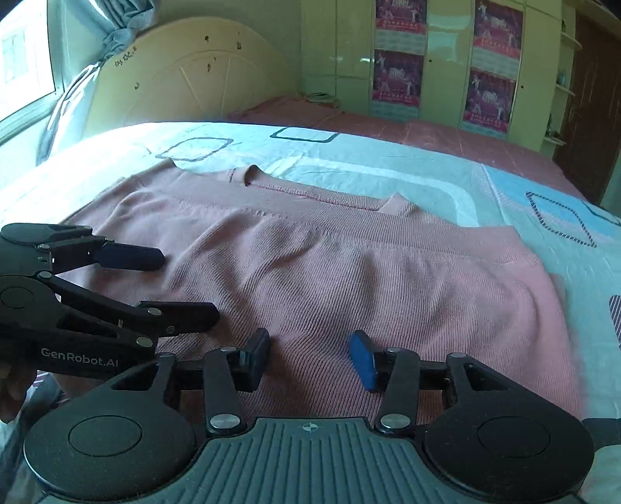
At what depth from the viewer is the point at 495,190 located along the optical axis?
1.059 ft

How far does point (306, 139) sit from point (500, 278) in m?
0.36

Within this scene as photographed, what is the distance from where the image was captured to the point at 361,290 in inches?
7.05

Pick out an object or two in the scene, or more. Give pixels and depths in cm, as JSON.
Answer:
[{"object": "cream headboard", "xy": [187, 85], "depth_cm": 104.7}]

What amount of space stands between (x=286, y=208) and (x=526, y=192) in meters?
0.35

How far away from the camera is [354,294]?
176 mm

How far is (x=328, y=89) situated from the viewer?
2115 millimetres

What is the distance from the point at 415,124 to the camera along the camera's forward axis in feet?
4.68

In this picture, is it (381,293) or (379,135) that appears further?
(379,135)

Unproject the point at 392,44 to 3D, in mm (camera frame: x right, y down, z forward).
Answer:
(616, -1709, 1666)

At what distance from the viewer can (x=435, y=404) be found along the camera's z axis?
113 mm

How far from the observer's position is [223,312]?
0.549 ft

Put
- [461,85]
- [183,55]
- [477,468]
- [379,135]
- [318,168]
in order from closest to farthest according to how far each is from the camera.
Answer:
[477,468], [318,168], [183,55], [379,135], [461,85]

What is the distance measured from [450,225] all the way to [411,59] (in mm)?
2213

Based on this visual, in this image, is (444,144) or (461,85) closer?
(444,144)

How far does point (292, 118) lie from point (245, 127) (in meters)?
1.15

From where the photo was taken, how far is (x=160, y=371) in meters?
0.07

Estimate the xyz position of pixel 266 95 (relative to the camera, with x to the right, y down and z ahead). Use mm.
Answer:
(-303, -1157, 1680)
